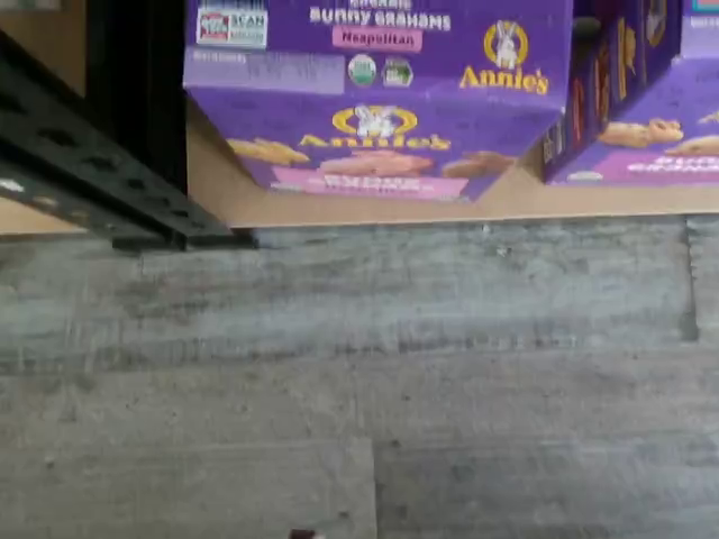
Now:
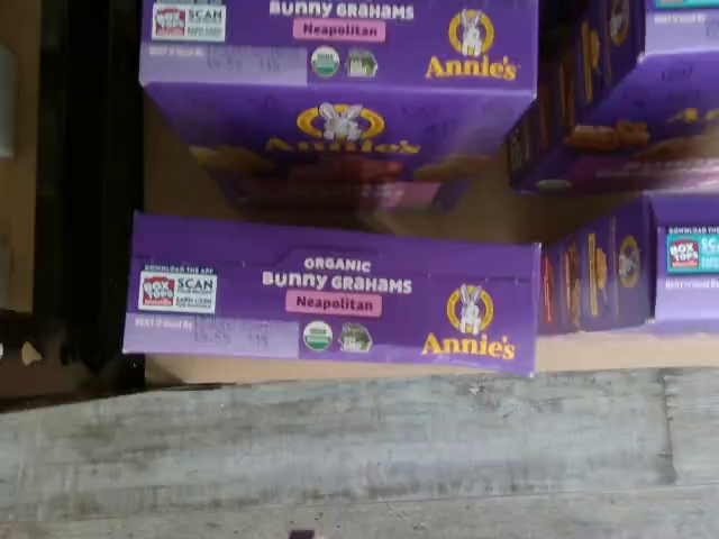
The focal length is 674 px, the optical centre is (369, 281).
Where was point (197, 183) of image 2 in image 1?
hidden
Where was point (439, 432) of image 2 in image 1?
[467, 292]
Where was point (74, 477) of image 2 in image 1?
[120, 331]
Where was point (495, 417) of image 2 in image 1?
[522, 277]
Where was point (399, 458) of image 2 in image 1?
[428, 316]
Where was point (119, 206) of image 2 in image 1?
[163, 42]
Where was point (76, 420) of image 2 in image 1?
[121, 278]
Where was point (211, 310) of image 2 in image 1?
[265, 49]
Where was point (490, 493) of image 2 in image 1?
[515, 348]
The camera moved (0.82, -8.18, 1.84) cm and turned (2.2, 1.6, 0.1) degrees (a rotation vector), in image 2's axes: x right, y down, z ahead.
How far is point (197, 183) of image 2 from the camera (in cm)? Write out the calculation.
Same point in image 1: hidden, so can't triangulate
Depth ≈ 43.4 cm
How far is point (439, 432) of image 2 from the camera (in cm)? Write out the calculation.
Same point in image 1: (467, 292)
Lens distortion: small
Corrected for the turn = (467, 292) rotated by (-2.2, -1.6, -0.1) degrees = (448, 318)
Disparity in y = 318 − 432 = -114 px
Pixels from centre = 318 − 281 = 37 px
Depth = (focal length × move down − pixels from centre × move ahead) / disparity = (674 × (-8.18) − 37 × 1.84) / (-114) = (-5513.32 − 68.08) / (-114) = -5581.4 / (-114) = 49.0 cm
